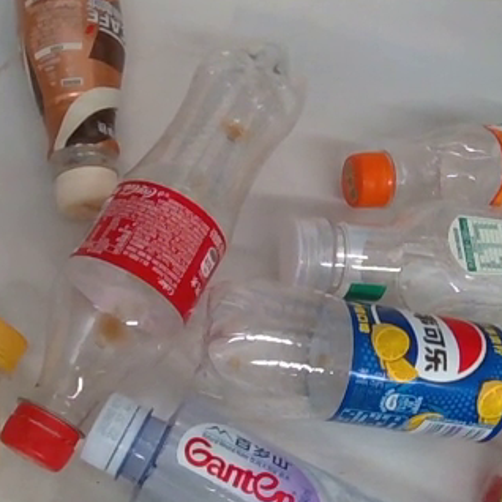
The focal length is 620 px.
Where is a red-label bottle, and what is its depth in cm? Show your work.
Position in the image: (158, 243)
Opposite edges: (97, 220), (207, 283)
Size in pixels = √((207 - 97)² + (283 - 220)²) = 127 px
True size ≈ 5.7 cm
Depth = focal length × true size / size in pixels = 620 × 5.7 / 127 = 27.8 cm
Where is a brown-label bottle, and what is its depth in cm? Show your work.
Position in the image: (73, 30)
Opposite edges: (27, 72), (124, 58)
Size in pixels = √((124 - 27)² + (72 - 58)²) = 98 px
True size ≈ 5.2 cm
Depth = focal length × true size / size in pixels = 620 × 5.2 / 98 = 32.9 cm
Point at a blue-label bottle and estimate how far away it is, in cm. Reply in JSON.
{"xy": [419, 370], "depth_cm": 26.5}
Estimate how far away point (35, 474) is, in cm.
27.9
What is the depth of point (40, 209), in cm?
33.2
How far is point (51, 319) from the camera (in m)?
0.270
